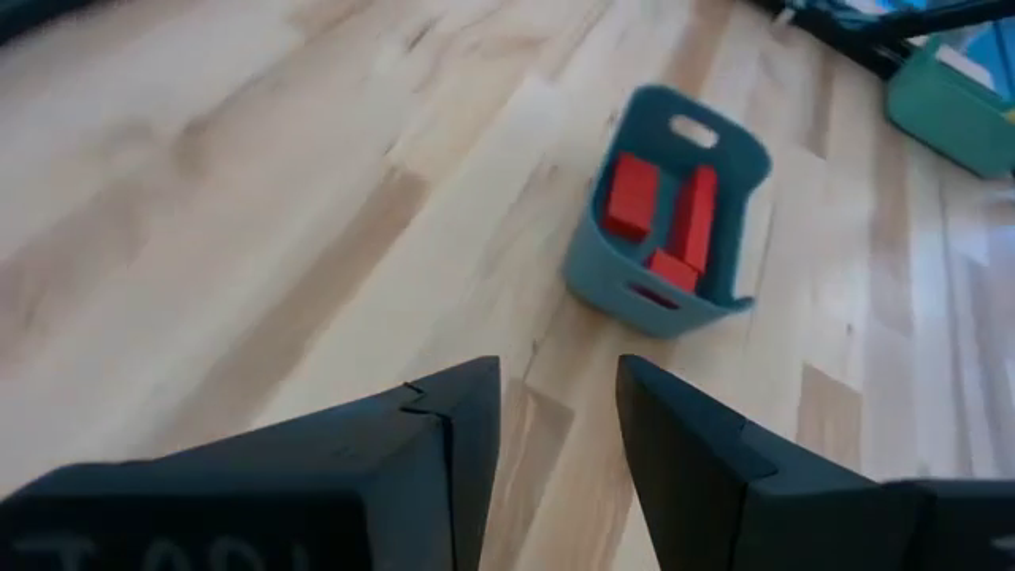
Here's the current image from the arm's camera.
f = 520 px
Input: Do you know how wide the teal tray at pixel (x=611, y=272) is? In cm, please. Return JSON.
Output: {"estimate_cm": 10.0}
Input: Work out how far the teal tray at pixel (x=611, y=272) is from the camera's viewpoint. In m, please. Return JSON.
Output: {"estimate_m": 0.268}
